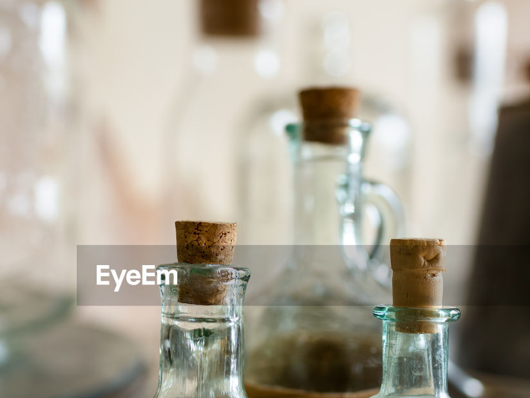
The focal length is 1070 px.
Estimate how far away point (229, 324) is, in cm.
38.9
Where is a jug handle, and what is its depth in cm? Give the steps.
Position in the image: (385, 226)
Opposite edges: (383, 183), (385, 287)
Apparent size = sqrt((385 - 383)^2 + (287 - 183)^2) = 104 px
Actual size: about 4.7 cm
Distance from the camera = focal length * actual size / apparent size = 1070 * 4.7 / 104 = 48.4 cm
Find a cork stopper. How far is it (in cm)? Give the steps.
Position in the image: (418, 276)
Opposite edges: (417, 331), (418, 238)
Apparent size = sqrt((418 - 417)^2 + (331 - 238)^2) = 93 px
Actual size: about 3.3 cm
Distance from the camera = focal length * actual size / apparent size = 1070 * 3.3 / 93 = 38.0 cm
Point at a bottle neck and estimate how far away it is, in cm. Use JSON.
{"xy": [202, 338], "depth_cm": 38.7}
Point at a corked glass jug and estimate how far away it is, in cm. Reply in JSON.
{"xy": [324, 306], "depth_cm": 46.1}
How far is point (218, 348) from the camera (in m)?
0.389
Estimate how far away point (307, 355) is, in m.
0.445
